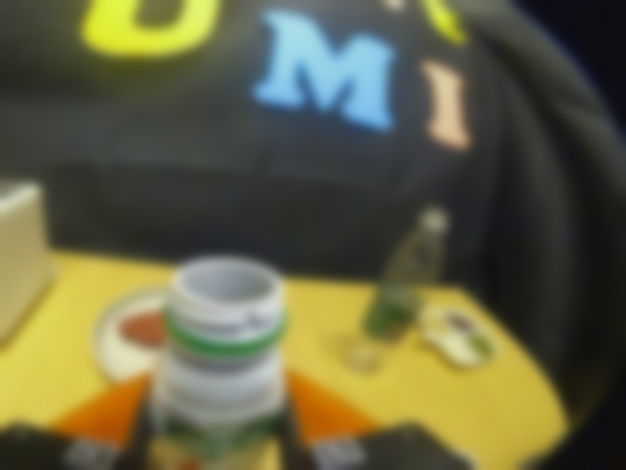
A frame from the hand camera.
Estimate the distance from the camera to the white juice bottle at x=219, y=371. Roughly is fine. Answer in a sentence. The depth of the white juice bottle at x=219, y=371 is 8 centimeters.
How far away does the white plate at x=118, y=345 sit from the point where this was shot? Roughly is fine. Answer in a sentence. Seen from the camera, the white plate at x=118, y=345 lies at a depth of 24 centimeters.
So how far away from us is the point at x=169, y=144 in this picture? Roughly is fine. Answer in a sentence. The z-distance from the camera to the point at x=169, y=144 is 47 centimeters.
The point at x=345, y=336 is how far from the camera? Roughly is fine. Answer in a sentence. The depth of the point at x=345, y=336 is 40 centimeters.
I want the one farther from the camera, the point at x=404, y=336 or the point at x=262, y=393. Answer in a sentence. Between the point at x=404, y=336 and the point at x=262, y=393, the one lying at greater depth is the point at x=404, y=336.
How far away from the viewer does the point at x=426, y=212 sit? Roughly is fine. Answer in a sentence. From the viewpoint of this photo, the point at x=426, y=212 is 31 centimeters away.
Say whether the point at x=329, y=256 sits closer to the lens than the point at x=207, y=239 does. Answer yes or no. No
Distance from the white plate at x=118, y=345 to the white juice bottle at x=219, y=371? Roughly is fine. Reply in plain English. Straight-line distance, the white juice bottle at x=219, y=371 to the white plate at x=118, y=345: 25 centimeters.
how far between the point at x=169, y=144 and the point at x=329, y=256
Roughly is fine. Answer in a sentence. The estimated distance from the point at x=329, y=256 to the point at x=169, y=144 is 47 centimeters.
